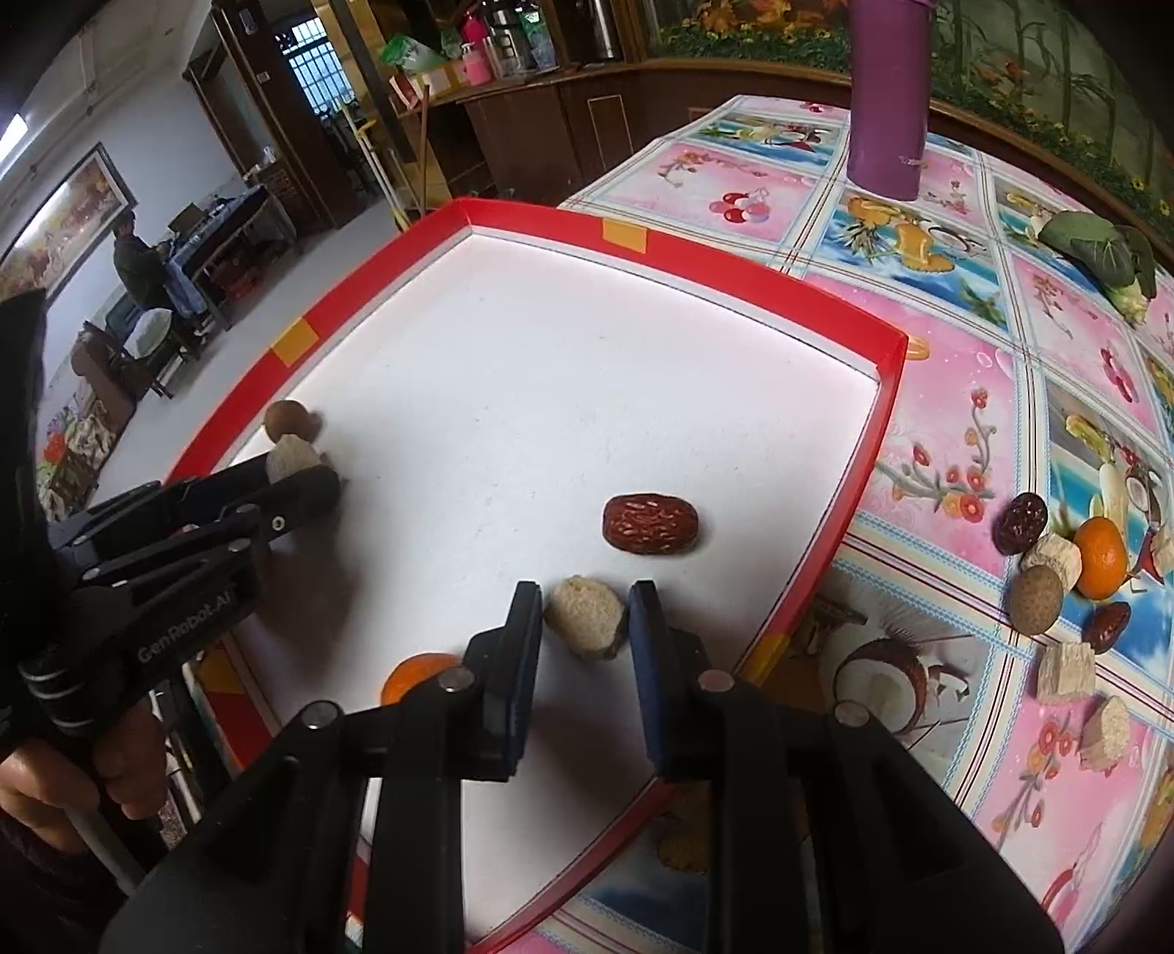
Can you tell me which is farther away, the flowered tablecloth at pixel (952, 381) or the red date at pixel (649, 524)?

The flowered tablecloth.

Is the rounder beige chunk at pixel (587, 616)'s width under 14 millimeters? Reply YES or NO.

NO.

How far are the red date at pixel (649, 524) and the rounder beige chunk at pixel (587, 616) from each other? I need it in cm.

3 centimeters.

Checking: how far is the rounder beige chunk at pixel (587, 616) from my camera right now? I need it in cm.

11 centimeters.

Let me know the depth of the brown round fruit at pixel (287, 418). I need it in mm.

176 millimeters.

